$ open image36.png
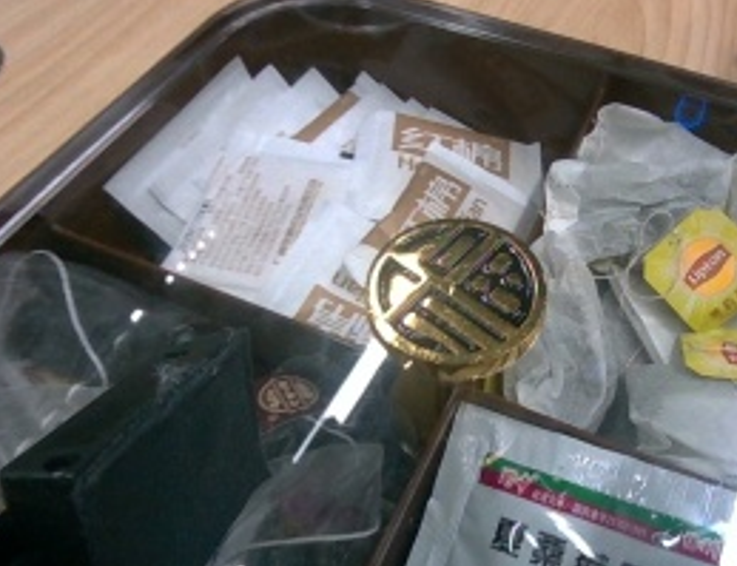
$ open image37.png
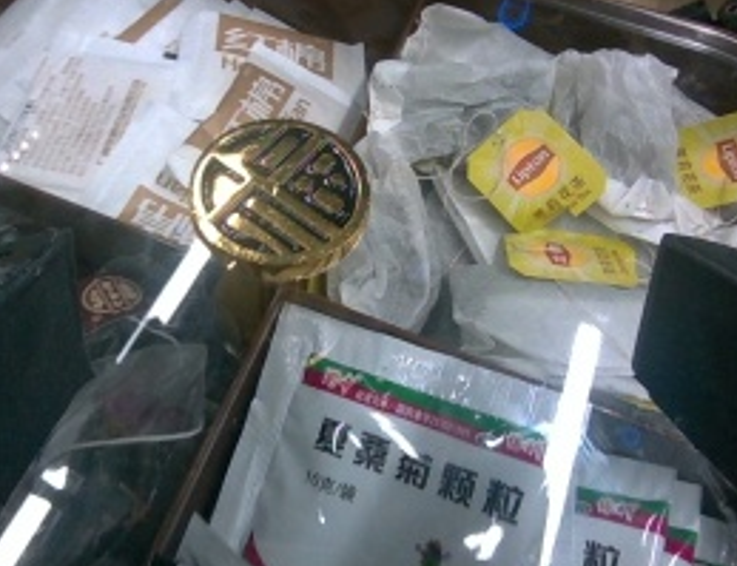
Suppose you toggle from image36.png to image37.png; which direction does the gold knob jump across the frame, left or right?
left
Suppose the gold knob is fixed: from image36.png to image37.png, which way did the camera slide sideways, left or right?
right
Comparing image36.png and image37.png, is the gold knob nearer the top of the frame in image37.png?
yes
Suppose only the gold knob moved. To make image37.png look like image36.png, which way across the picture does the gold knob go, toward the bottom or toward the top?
toward the bottom
